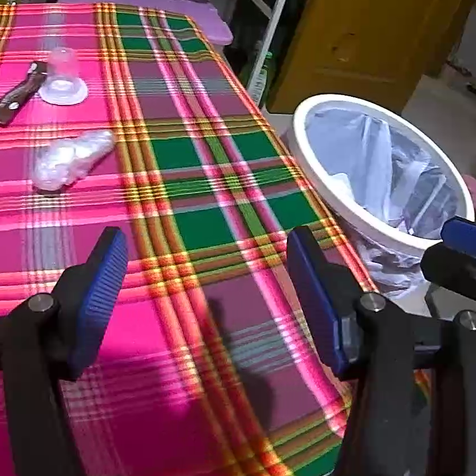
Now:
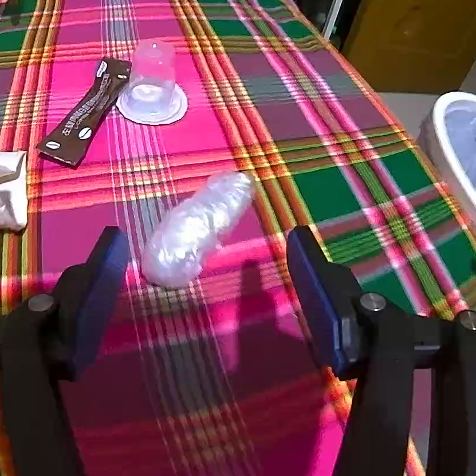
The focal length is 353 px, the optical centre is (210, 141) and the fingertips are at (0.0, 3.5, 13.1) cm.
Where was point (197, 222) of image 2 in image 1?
[65, 150]
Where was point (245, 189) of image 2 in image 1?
[106, 139]
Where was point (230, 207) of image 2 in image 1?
[90, 146]
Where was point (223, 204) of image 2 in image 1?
[86, 143]
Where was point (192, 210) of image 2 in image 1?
[64, 144]
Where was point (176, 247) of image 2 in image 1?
[50, 162]
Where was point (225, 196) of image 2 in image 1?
[89, 140]
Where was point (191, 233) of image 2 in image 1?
[61, 157]
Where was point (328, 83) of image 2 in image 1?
[204, 84]
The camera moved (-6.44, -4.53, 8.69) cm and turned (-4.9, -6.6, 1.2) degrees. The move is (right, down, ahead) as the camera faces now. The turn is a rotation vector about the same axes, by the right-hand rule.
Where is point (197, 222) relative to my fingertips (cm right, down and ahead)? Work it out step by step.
In image 1: (65, 150)
Lens distortion: small
With the camera's turn undone = (65, 150) rotated by (4.9, 6.6, -1.2) degrees = (110, 122)
Shift in y = 122 − 222 = -100 px
Pixels from centre = 122 − 141 = -19 px
Depth = (focal length × move down − pixels from centre × move ahead) / shift = (353 × (-4.53) − (-19) × 8.69) / (-100) = (-1599.09 − (-165.11)) / (-100) = -1433.98 / (-100) = 14.3 cm
Right of the camera = (x − centre x) × depth / focal length = (197 − 210) × 14.3 / 353 = -0.5 cm
Down from the camera = (y − centre y) × depth / focal length = (222 − 141) × 14.3 / 353 = 3.3 cm
Offset = (right, down, depth) − fingertips = (-0.5, 3.3, 14.3) − (0.0, 3.5, 13.1) = (-0.5, -0.2, 1.2) cm
Between the fingers? maybe
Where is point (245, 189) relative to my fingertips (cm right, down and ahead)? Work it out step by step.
In image 1: (106, 139)
Lens distortion: small
With the camera's turn undone = (106, 139) rotated by (4.9, 6.6, -1.2) degrees = (148, 111)
Shift in x = 148 − 245 = -97 px
Pixels from centre = 148 − 210 = -62 px
Depth = (focal length × move right − pixels from centre × move ahead) / shift = (353 × (-6.44) − (-62) × 8.69) / (-97) = (-2273.32 − (-538.78)) / (-97) = -1734.54 / (-97) = 17.9 cm
Right of the camera = (x − centre x) × depth / focal length = (245 − 210) × 17.9 / 353 = 1.8 cm
Down from the camera = (y − centre y) × depth / focal length = (189 − 141) × 17.9 / 353 = 2.4 cm
Offset = (right, down, depth) − fingertips = (1.8, 2.4, 17.9) − (0.0, 3.5, 13.1) = (1.8, -1.1, 4.8) cm
Between the fingers? no
